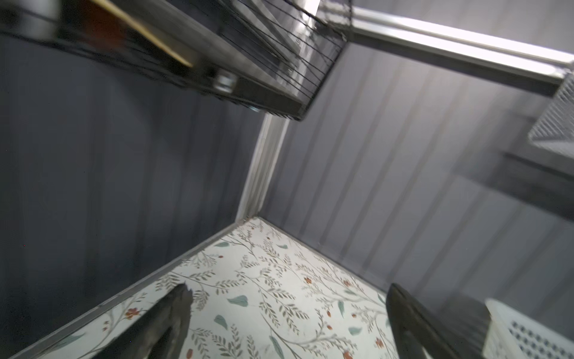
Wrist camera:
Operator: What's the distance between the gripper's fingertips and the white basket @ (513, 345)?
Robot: 37.2 centimetres
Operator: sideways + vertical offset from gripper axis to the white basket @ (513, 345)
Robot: 29.6 centimetres right and 21.1 centimetres down
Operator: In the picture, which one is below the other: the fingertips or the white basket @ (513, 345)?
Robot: the white basket @ (513, 345)
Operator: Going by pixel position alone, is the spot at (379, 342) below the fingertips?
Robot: yes
